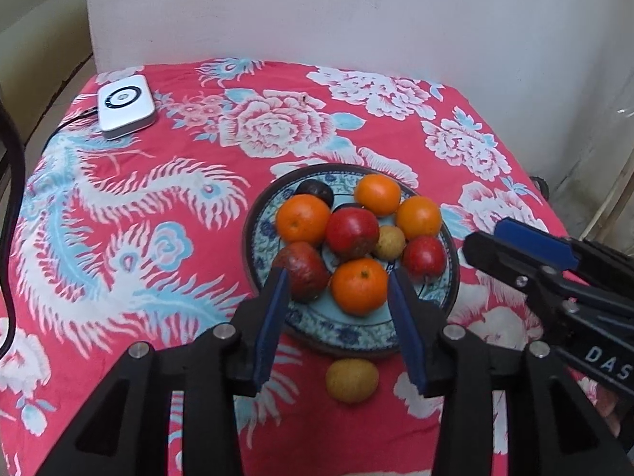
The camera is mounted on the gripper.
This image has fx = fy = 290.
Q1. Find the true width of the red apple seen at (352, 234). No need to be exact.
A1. about 30 millimeters

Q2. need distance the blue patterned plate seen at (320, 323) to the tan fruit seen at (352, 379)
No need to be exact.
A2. about 41 millimeters

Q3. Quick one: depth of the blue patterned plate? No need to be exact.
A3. about 157 millimeters

